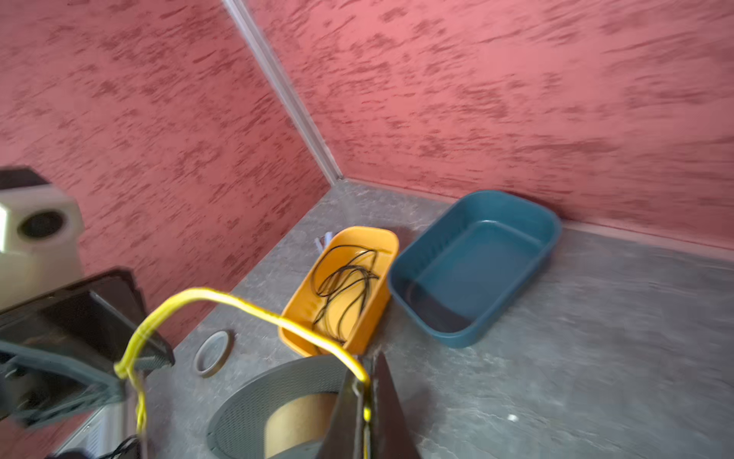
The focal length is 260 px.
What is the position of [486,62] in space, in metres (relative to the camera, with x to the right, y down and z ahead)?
(0.170, -0.207, 0.355)

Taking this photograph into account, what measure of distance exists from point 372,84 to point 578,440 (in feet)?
1.87

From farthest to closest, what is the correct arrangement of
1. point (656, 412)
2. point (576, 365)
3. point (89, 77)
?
1. point (89, 77)
2. point (576, 365)
3. point (656, 412)

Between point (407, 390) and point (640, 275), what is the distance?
335mm

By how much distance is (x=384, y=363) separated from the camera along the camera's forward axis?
8.5 cm

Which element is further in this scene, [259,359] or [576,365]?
[259,359]

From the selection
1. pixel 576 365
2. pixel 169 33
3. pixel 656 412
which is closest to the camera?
pixel 656 412

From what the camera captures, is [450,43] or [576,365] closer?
[576,365]

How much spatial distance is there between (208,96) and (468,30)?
0.60 meters

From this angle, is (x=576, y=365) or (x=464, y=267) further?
(x=464, y=267)

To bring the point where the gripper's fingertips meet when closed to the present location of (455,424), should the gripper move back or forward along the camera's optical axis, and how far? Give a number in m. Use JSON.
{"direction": "forward", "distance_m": 0.219}

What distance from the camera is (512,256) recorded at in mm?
418

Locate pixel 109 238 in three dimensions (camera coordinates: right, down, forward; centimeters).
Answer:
(-56.5, 3.2, 57.4)

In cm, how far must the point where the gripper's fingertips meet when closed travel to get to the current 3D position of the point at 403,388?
32.3

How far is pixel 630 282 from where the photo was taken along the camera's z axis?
0.33m

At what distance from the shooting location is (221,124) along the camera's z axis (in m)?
0.67

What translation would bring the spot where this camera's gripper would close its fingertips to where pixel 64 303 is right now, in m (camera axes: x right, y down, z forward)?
(-0.201, 0.001, 0.081)

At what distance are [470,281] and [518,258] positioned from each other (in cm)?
8.2

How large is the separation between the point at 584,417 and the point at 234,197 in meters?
0.79

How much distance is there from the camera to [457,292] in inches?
16.49

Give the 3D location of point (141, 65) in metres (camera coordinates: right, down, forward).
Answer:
(-0.473, -0.316, 0.550)

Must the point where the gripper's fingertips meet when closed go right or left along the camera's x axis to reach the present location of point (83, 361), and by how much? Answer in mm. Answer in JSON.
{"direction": "left", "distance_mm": 160}

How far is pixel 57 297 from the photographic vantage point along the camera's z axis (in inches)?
6.85

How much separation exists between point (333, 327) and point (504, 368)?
27.9cm

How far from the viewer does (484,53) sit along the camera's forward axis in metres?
0.35

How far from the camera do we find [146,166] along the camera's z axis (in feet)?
1.94

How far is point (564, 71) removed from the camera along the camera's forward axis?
30.5cm
